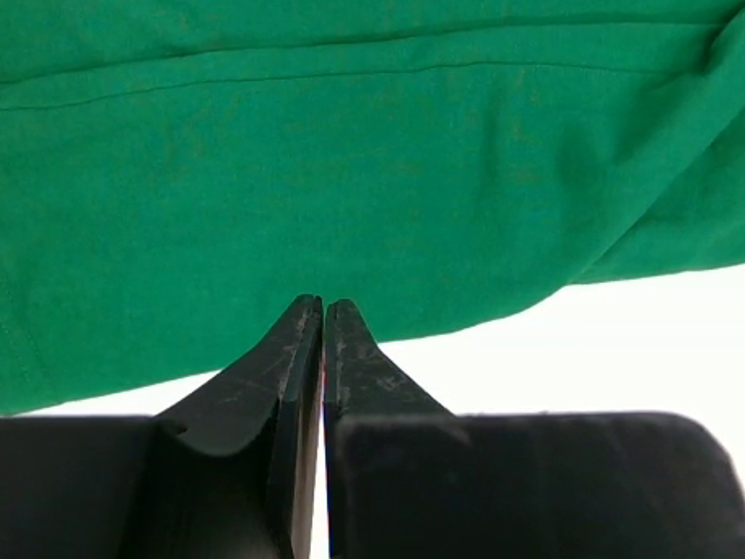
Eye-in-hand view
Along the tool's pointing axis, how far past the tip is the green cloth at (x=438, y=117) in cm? 9.9cm
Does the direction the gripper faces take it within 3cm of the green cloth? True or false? false
